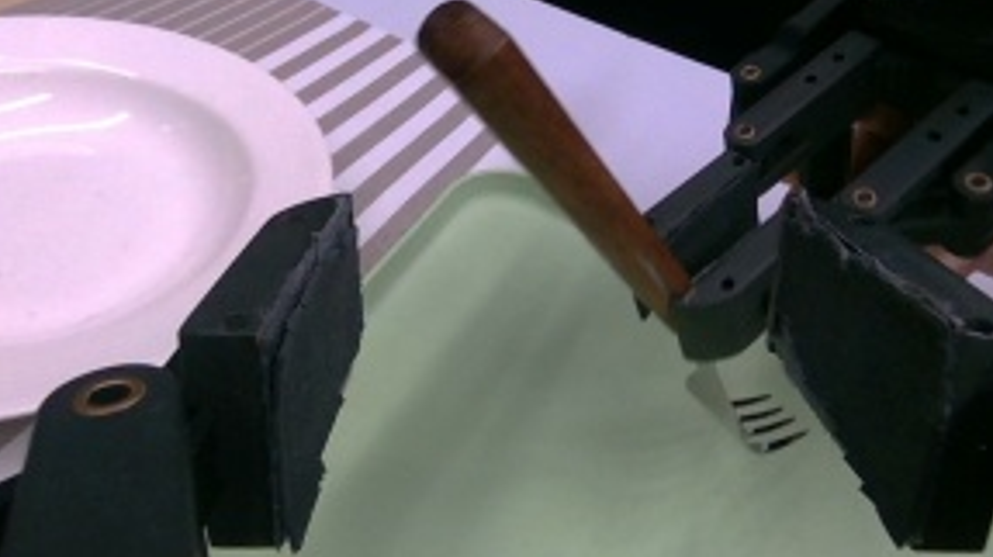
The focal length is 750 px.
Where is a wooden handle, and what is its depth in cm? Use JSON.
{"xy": [468, 46], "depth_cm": 12.2}
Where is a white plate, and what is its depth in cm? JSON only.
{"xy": [36, 167], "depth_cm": 30.0}
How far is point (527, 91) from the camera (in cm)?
12.8
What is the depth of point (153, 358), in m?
0.215
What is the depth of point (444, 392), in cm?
26.3
